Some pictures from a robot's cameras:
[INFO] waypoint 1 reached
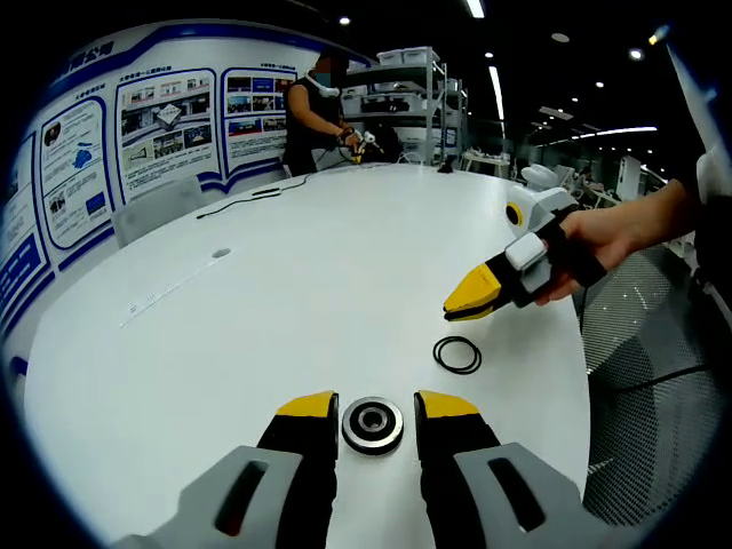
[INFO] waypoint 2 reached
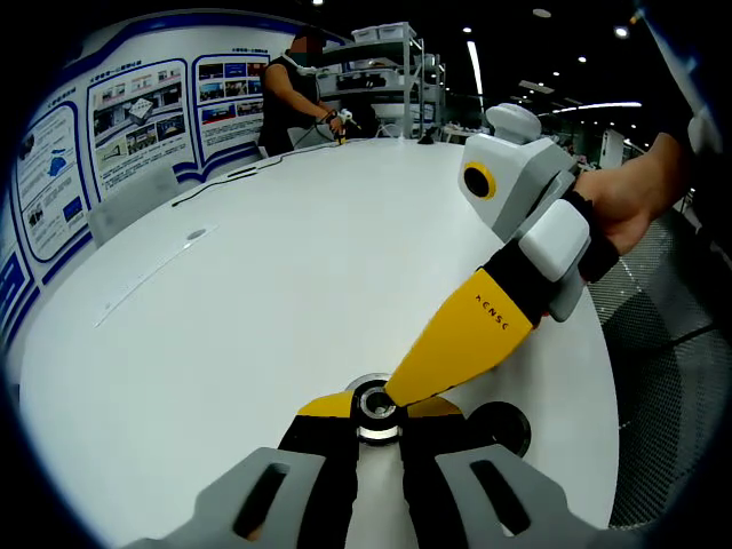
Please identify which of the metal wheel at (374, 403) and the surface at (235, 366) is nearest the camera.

the metal wheel at (374, 403)

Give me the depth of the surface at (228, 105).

149.2 cm

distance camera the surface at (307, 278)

23.8 cm

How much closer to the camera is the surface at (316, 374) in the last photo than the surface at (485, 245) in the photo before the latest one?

27.2 cm

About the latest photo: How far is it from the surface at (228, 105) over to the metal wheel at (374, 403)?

254.7 cm

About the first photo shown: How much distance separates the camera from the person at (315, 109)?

114.9 cm

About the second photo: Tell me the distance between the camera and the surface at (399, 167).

63.6 cm

